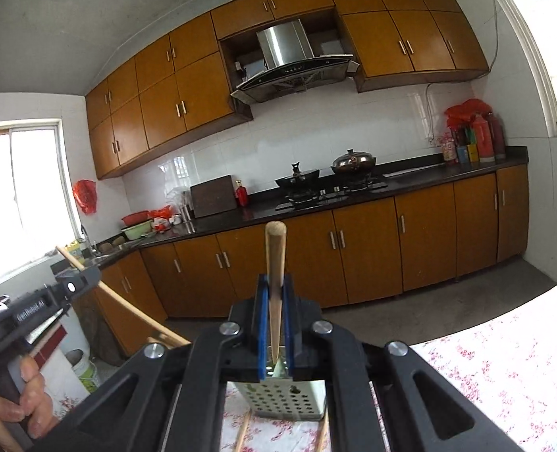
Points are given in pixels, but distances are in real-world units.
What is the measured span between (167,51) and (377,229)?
205.6 centimetres

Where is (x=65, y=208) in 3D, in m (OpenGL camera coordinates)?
(-1.970, 0.150, -1.618)

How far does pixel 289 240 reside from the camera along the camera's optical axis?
4.832 ft

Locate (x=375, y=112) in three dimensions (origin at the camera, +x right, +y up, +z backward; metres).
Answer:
(0.759, 0.886, -1.652)

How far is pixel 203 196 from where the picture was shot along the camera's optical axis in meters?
2.045

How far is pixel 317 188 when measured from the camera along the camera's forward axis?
1.618 metres

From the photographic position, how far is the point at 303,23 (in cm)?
135.9

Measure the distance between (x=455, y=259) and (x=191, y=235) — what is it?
178.8 cm

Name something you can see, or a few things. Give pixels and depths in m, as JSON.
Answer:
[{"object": "perforated metal utensil holder", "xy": [288, 401], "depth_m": 0.305}]

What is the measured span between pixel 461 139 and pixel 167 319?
113.21 inches

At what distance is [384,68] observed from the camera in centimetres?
123.6

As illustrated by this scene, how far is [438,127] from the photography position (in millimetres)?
1561

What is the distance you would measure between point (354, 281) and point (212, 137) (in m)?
1.616

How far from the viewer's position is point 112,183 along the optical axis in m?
2.134

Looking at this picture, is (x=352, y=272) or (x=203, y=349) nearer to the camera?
(x=203, y=349)

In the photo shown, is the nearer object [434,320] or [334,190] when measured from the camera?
[434,320]

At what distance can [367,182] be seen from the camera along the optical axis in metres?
1.528

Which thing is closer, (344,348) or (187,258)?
(344,348)
